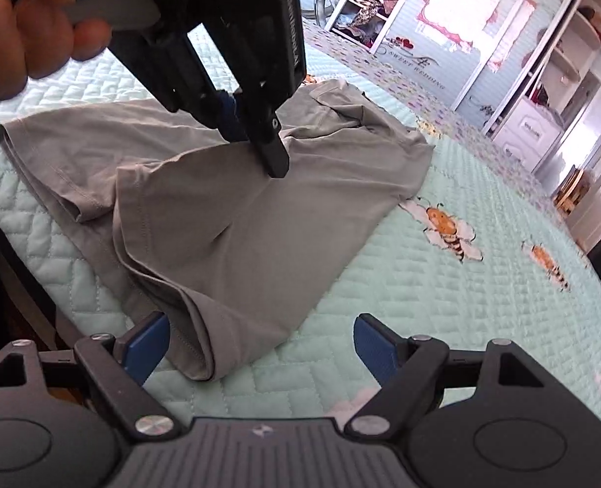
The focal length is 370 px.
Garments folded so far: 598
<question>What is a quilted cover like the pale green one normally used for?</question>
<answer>It is normally used to cover a bed or keep someone warm.</answer>
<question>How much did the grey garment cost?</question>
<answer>I can't tell its price from a photo.</answer>
<question>Say the depth of the quilt at pixel x=460, y=304. Answer in centimetres. Use a full sentence.</question>
<answer>Along the camera's viewing axis, the quilt at pixel x=460, y=304 is 32.1 cm out.</answer>
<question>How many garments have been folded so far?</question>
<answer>598 garments</answer>
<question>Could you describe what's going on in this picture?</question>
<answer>A grey garment lies on a pale green quilted cover printed with bees, and a black gripper is holding part of the fabric. Another black gripper with blue pads is at the bottom of the view, and a hand shows at the top left. Behind the bed are a patterned floor and some cupboards and shelves.</answer>
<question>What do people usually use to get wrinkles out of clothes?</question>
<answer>An iron or a steamer</answer>
<question>Checking: how far is the point at x=507, y=353 from my camera right now? Answer in centimetres. Use a full sentence.</question>
<answer>The camera is separated from the point at x=507, y=353 by 8.2 cm.</answer>
